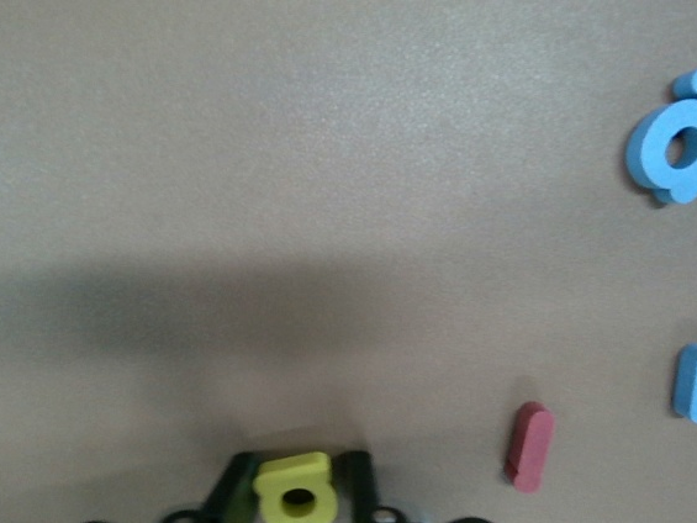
Q1. please estimate depth for the red stick seen at column 529, row 444
Roughly is fine.
A1. ~150 mm

Q2. For my lab report, what is the width of the red stick seen at column 529, row 444? Roughly is fine.
A2. ~12 mm

